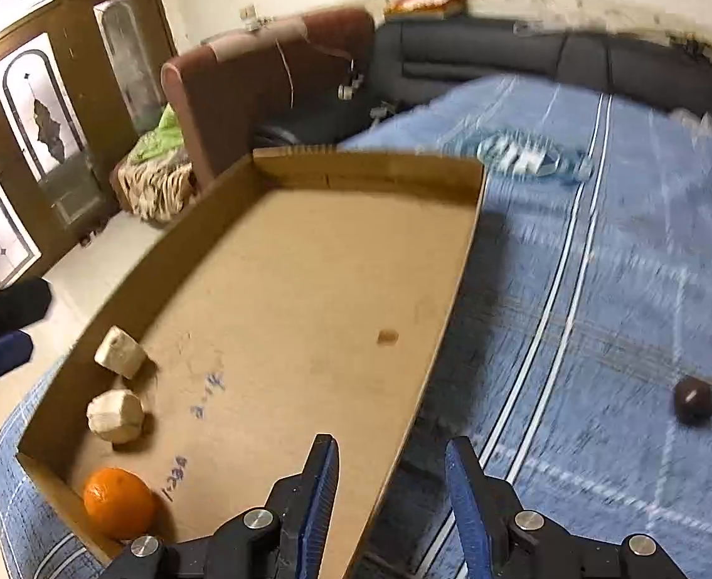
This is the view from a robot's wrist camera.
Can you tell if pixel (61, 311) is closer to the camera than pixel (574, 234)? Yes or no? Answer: No
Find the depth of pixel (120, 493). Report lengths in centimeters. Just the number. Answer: 13.0
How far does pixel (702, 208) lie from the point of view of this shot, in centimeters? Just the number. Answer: 24.8
